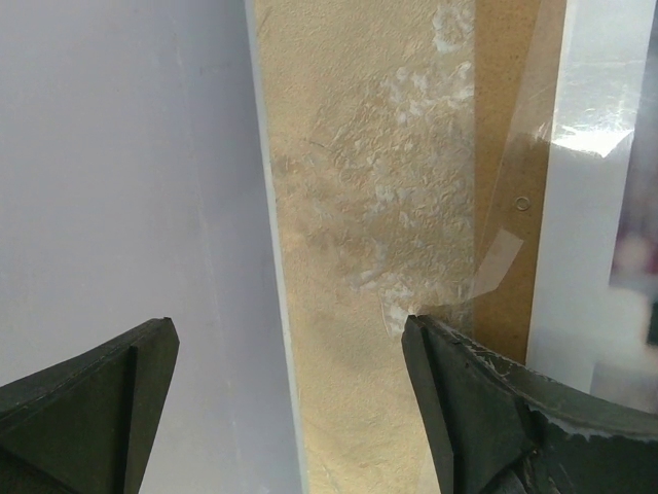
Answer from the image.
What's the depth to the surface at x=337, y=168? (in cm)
Around 15.7 cm.
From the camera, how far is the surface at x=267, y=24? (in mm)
About 159 mm from the camera.
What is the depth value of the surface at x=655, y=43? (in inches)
I'd estimate 3.7 in.
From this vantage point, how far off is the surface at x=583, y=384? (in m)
I'd estimate 0.122 m.
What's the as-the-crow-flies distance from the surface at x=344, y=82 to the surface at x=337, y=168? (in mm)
approx 28 mm
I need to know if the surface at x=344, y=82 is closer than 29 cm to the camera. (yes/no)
Yes.
